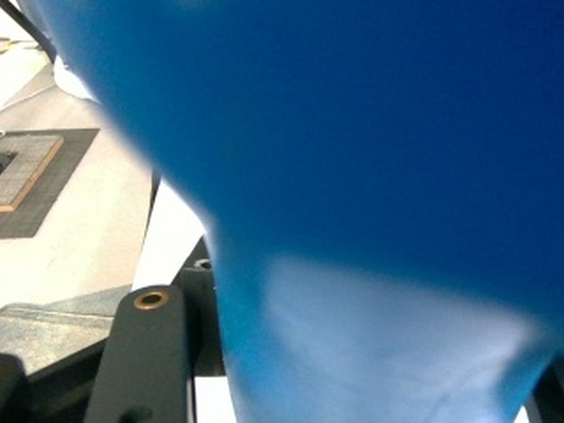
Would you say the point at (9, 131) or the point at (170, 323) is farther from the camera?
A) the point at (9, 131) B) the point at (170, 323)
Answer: A
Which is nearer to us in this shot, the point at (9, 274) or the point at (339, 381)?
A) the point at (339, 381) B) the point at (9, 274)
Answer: A
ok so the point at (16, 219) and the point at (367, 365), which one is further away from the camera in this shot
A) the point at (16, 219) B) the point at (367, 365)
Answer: A
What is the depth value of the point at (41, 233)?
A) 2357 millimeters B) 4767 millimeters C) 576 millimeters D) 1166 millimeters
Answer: D
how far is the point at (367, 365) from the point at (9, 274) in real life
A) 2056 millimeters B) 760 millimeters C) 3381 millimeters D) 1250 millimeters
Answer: D
